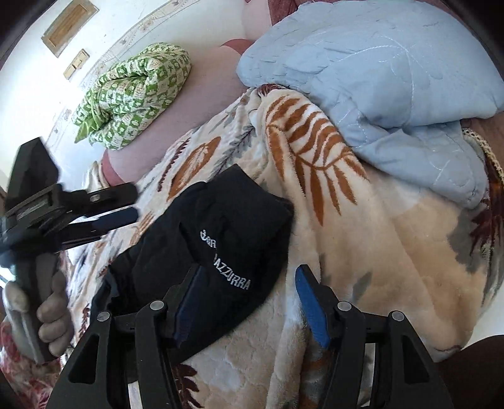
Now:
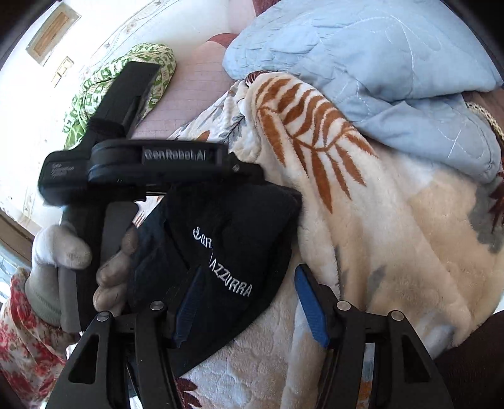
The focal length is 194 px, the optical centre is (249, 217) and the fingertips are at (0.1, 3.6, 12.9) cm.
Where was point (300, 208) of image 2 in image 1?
[292, 217]
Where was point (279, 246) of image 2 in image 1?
[273, 249]
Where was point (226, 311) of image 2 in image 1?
[227, 305]
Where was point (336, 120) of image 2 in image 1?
[337, 144]
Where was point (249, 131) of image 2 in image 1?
[258, 143]
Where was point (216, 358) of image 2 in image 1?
[216, 346]
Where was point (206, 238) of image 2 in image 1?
[211, 240]
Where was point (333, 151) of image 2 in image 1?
[331, 171]
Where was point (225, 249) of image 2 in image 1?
[226, 250]
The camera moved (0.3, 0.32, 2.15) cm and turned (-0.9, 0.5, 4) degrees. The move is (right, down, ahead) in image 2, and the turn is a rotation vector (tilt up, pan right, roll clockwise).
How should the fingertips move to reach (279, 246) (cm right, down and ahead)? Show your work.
Same point in image 1: (273, 249)
Lens distortion: small
With the camera's turn undone = (273, 249) rotated by (0.9, -0.5, -4) degrees = (273, 244)
Shift in x = 273 - 279 = -6 px, too small to triangulate
Estimated depth: about 11.4 cm
Right of the camera = (x - centre x) * depth / focal length = (279 - 249) * 11.4 / 194 = 1.8 cm
Down from the camera = (y - centre y) * depth / focal length = (246 - 217) * 11.4 / 194 = 1.7 cm
From the fingertips = (right, down, depth) - fingertips = (1.8, 1.7, 11.4) - (0.1, 3.6, 12.9) = (1.7, -1.9, -1.5) cm
Between the fingers? no
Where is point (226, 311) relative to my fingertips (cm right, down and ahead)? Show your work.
Same point in image 1: (227, 305)
Lens distortion: small
With the camera's turn undone = (227, 305) rotated by (0.9, -0.5, -4) degrees = (231, 303)
Shift in y = 303 - 311 = -8 px, too small to triangulate
Estimated depth: about 11.0 cm
Right of the camera: about -1.4 cm
Down from the camera: about 5.9 cm
From the fingertips = (right, down, depth) - fingertips = (-1.4, 5.9, 11.0) - (0.1, 3.6, 12.9) = (-1.5, 2.3, -1.9) cm
Between the fingers? maybe
